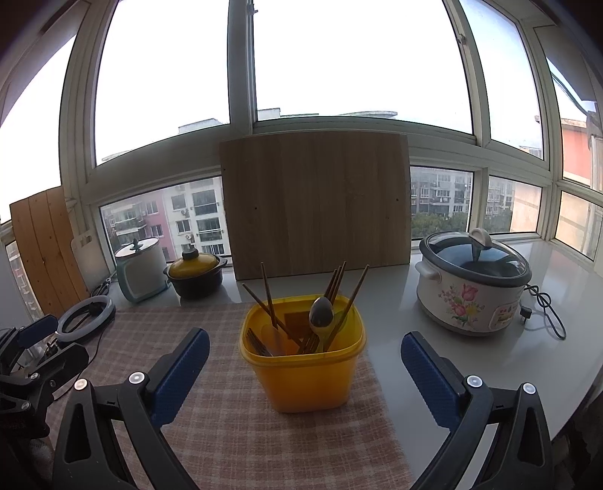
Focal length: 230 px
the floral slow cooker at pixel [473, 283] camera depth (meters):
0.308
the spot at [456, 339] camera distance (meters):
0.368
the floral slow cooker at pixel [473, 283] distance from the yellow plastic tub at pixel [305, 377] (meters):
0.304
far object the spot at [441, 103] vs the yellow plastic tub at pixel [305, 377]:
spot at [441, 103]
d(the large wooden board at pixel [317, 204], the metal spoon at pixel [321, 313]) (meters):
0.397
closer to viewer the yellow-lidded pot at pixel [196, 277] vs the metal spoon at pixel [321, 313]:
metal spoon
